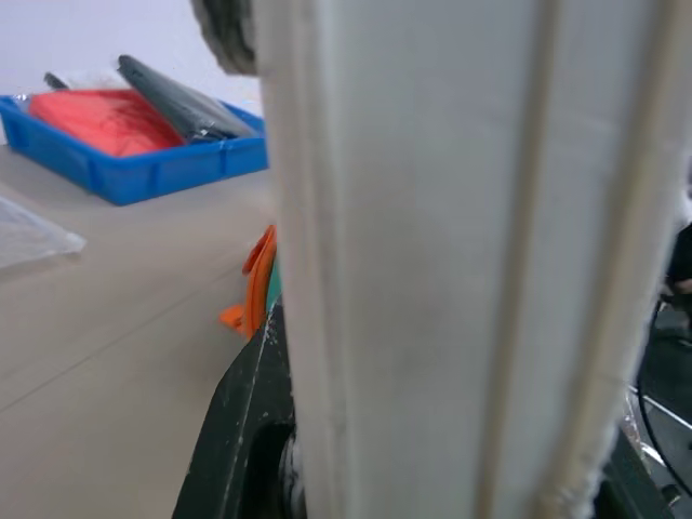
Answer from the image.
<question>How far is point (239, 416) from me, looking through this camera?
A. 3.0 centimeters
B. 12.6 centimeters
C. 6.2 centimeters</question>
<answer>C</answer>
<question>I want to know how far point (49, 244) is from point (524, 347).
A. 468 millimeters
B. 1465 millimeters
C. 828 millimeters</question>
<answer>A</answer>
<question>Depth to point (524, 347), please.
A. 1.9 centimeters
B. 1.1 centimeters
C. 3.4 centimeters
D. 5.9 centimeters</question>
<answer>D</answer>
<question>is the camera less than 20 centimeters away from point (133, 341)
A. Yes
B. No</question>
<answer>B</answer>
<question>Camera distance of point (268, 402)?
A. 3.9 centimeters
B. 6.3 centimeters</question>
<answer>B</answer>
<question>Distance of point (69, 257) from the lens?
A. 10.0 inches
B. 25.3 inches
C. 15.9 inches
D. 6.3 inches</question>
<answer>C</answer>
